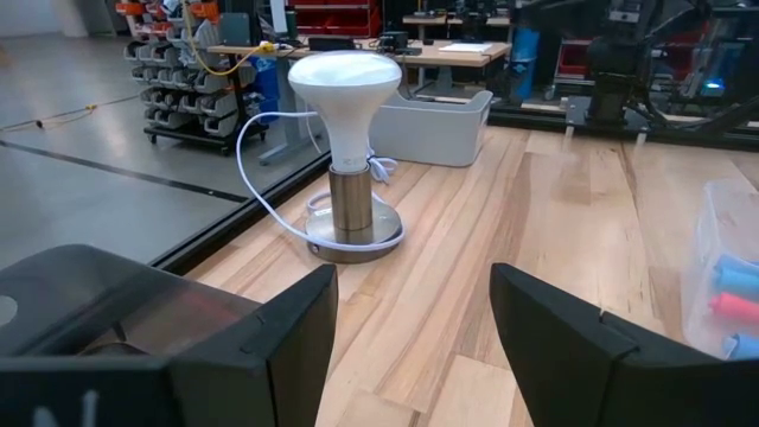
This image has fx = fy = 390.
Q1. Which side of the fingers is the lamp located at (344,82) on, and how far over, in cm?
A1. left by 4.0

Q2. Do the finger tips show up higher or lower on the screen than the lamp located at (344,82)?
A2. lower

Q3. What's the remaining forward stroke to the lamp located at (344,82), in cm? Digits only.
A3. 21.3

